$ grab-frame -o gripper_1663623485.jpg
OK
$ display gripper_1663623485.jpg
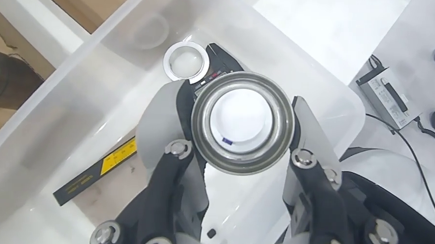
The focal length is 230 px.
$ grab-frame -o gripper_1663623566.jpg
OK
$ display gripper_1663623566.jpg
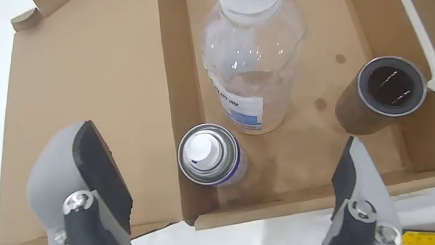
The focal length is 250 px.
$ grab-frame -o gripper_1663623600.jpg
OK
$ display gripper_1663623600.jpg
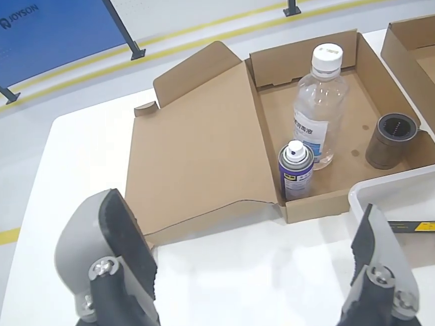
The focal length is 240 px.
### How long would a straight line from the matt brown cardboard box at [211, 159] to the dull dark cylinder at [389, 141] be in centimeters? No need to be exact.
26

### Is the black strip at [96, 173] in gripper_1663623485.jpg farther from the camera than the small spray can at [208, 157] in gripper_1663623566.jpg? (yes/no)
Yes

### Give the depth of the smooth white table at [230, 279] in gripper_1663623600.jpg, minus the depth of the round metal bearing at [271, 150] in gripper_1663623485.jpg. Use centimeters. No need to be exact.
23

